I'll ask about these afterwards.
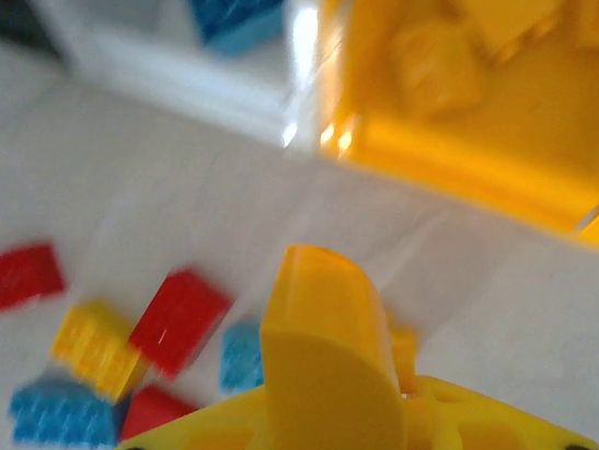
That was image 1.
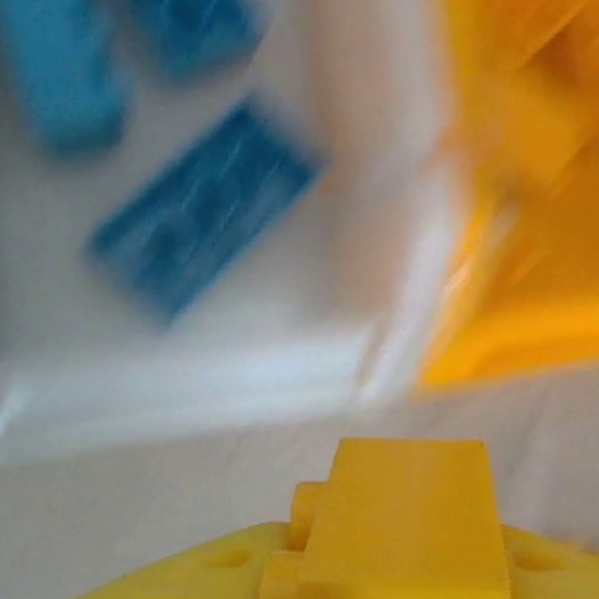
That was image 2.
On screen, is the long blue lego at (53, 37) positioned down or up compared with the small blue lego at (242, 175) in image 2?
up
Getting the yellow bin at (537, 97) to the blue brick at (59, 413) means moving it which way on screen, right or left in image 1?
left
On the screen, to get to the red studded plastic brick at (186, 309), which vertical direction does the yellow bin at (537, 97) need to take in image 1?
down
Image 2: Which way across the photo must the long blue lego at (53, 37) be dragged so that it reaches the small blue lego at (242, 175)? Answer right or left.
right
